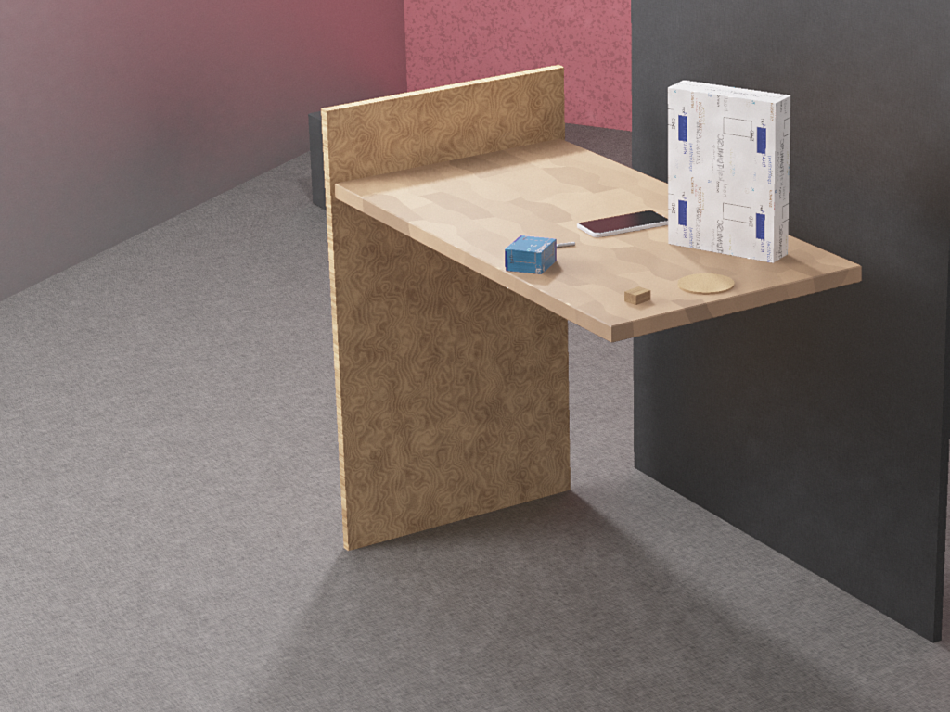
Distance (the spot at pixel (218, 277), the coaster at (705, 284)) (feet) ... 9
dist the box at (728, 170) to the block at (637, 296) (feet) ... 1
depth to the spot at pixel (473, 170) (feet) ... 17
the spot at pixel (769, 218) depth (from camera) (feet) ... 15
